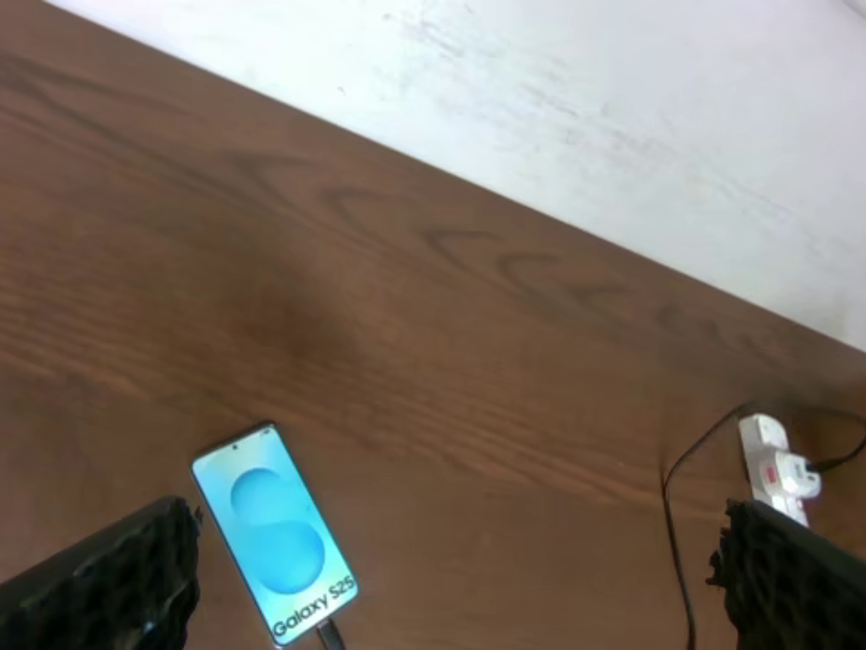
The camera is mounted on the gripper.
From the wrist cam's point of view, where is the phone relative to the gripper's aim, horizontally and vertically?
Left 127 millimeters / down 259 millimeters
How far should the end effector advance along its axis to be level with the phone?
Approx. 238 millimeters
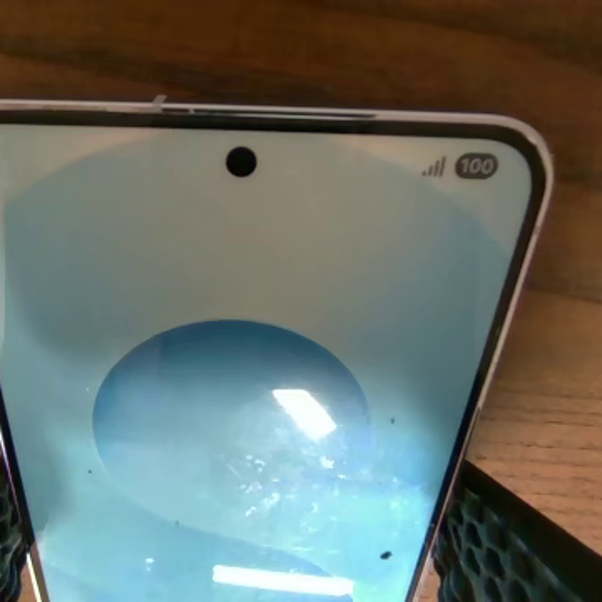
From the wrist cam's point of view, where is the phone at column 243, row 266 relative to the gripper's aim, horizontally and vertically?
Right 3 millimeters / up 47 millimeters
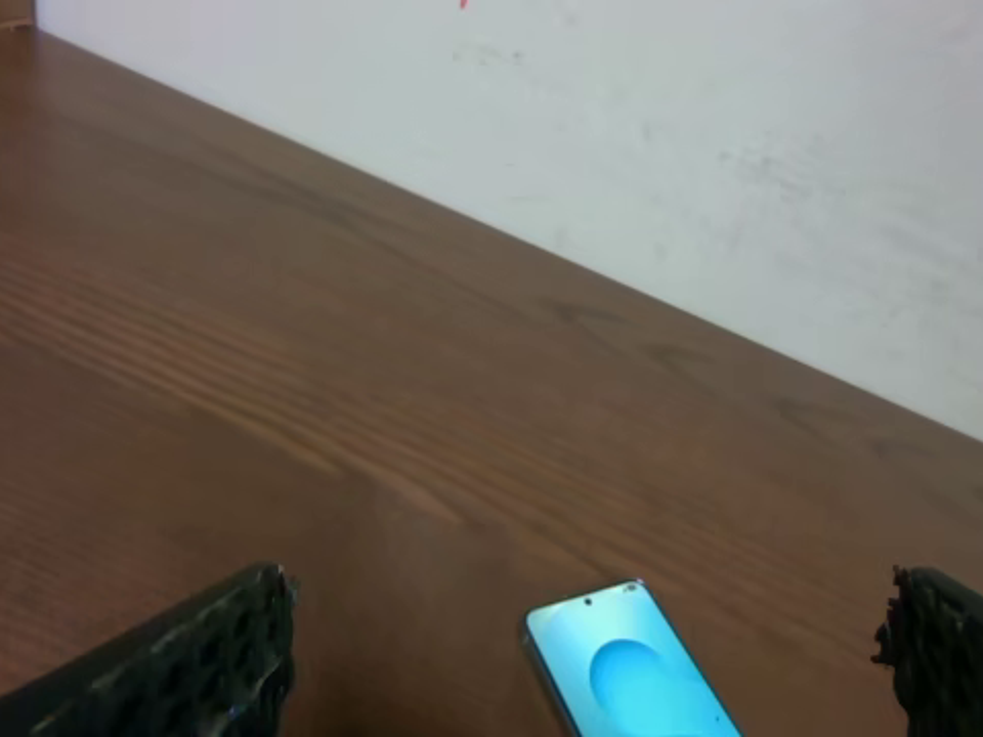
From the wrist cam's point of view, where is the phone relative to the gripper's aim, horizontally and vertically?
Right 14 millimeters / down 164 millimeters
